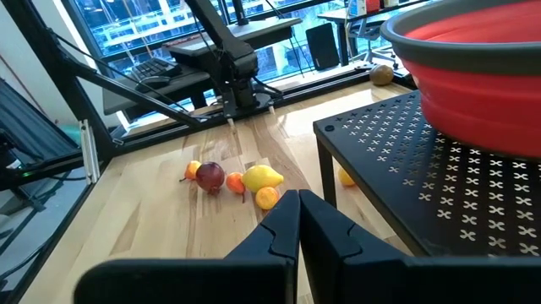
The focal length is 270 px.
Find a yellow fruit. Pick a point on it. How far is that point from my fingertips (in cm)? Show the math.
Where the fingertips would meet: pixel (301, 199), depth ~ 10.9 cm
Yellow fruit: pixel (259, 177), depth ~ 40.4 cm
Forward = object depth - fingertip depth = 40.4 - 10.9 = 29.5 cm
Right of the fingertips ~ -3.2 cm
Down from the fingertips ~ 1.8 cm
Distance = sqrt(forward**2 + right**2 + down**2) = sqrt(29.5**2 + (-3.2)**2 + 1.8**2) = 29.7 cm
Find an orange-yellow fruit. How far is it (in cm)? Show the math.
Pixel: (267, 197)
Opposite edges: (258, 206), (275, 189)
Span in the image = sqrt((275 - 258)**2 + (206 - 189)**2) = 24 px
True span ~ 3.3 cm
Distance = focal length * true span / span in the image = 270 * 3.3 / 24 = 37.1 cm
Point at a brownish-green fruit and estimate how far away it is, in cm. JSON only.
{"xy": [382, 74], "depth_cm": 66.7}
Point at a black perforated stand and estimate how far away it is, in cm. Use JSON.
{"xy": [453, 193], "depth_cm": 16.1}
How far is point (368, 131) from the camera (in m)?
0.243
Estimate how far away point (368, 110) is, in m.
0.279
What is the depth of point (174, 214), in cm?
43.0
